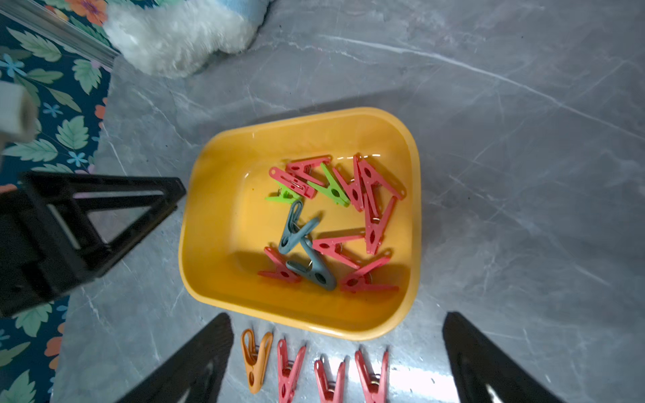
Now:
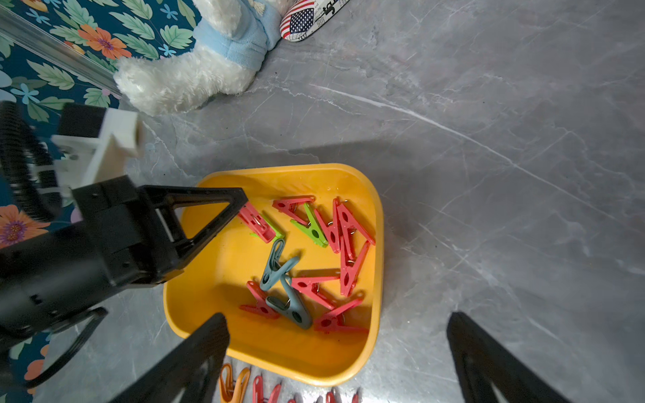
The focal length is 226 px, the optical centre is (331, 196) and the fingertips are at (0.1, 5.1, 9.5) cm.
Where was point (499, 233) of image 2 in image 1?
[541, 180]
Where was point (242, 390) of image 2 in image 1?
[266, 353]
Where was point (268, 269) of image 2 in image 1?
[286, 232]
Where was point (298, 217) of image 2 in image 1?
[314, 179]
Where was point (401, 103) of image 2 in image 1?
[425, 47]
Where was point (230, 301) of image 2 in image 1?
[248, 268]
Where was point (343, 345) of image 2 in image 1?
[372, 304]
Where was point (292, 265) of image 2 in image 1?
[312, 227]
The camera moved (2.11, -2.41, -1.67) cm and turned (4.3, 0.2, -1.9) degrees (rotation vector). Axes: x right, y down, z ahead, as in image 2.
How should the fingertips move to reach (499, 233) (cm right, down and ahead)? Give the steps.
In image 1: (541, 180)
Lens distortion: small
Without the rotation = (541, 180) rotated by (-4.3, -0.2, 1.9) degrees = (539, 204)
Shift in x = 539 − 499 = 40 px
Pixels from centre = 539 − 331 = 208 px
Depth = (focal length × move right − pixels from centre × move ahead) ÷ shift = (226 × 2.11 − 208 × (-1.67)) ÷ 40 = (476.86 − (-347.36)) ÷ 40 = 824.22 ÷ 40 = 20.6 cm
Right of the camera ≈ 15.2 cm
Down from the camera ≈ 3.2 cm
Offset = (right, down, depth) − fingertips = (15.2, 3.2, 20.6) − (0.1, 5.1, 9.5) = (15.1, -1.9, 11.1) cm
Is that point where the fingertips would close? no
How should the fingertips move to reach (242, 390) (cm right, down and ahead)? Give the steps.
In image 1: (266, 353)
Lens distortion: small, but non-square pixels can throw off triangulation
Estimated depth ≈ 25.3 cm
Right of the camera ≈ -10.1 cm
Down from the camera ≈ 20.3 cm
Offset = (right, down, depth) − fingertips = (-10.1, 20.3, 25.3) − (0.1, 5.1, 9.5) = (-10.2, 15.2, 15.8) cm
Is that point where the fingertips would close? no
